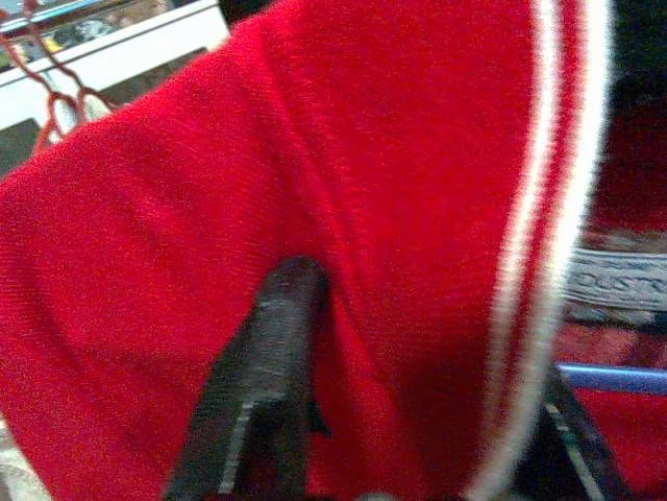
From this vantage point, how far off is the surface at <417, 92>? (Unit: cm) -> 7.3
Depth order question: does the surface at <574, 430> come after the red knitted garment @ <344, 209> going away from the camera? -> no
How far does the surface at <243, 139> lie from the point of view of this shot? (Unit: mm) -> 91
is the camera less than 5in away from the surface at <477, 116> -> yes
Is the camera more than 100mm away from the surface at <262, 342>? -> no
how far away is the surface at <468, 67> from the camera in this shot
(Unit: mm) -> 67
